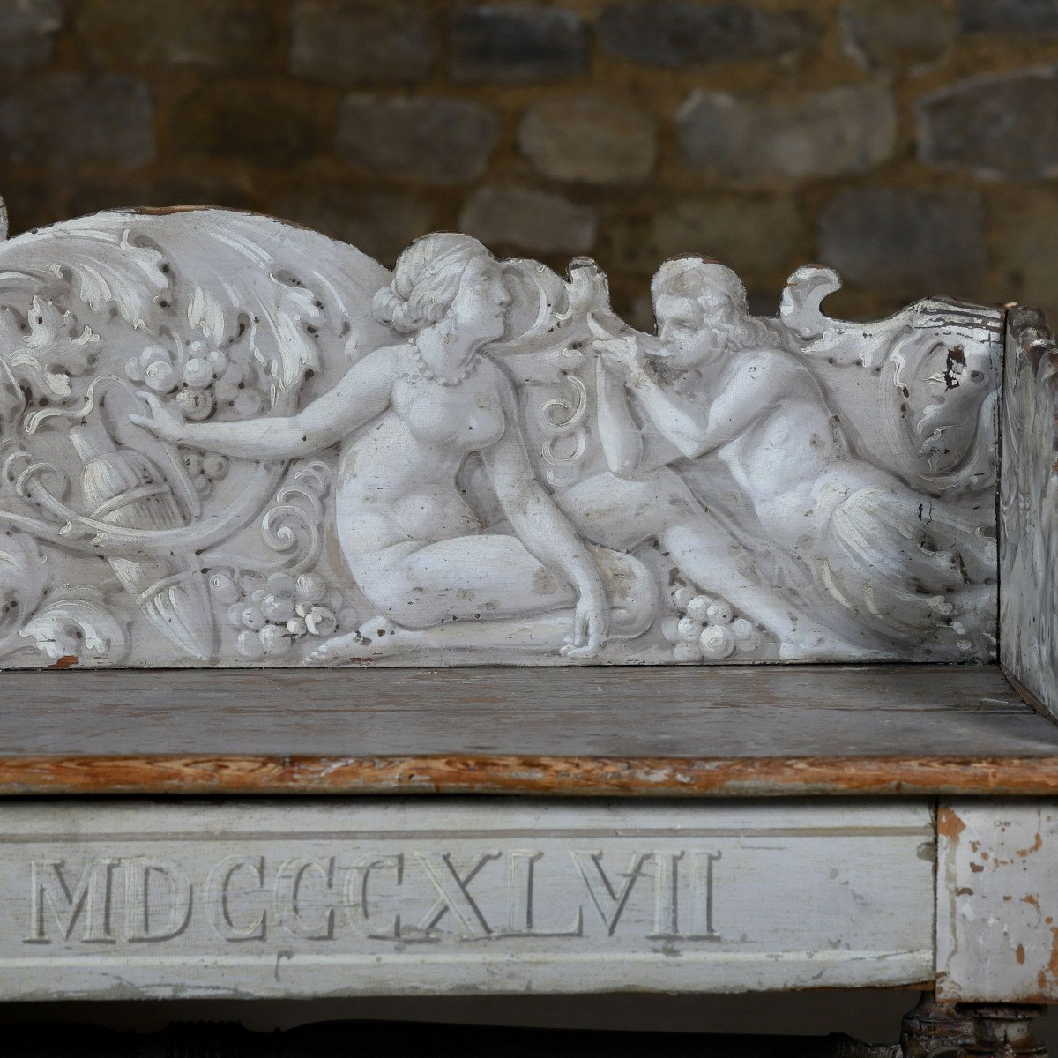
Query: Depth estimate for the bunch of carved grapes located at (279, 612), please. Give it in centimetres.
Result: 191.7 centimetres
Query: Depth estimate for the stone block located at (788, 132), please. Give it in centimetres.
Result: 270.3 centimetres
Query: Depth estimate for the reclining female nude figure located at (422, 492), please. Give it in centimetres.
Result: 191.4 centimetres
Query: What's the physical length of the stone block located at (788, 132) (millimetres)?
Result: 258 millimetres
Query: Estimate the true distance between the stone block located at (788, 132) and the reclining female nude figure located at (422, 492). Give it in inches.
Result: 39.1 inches
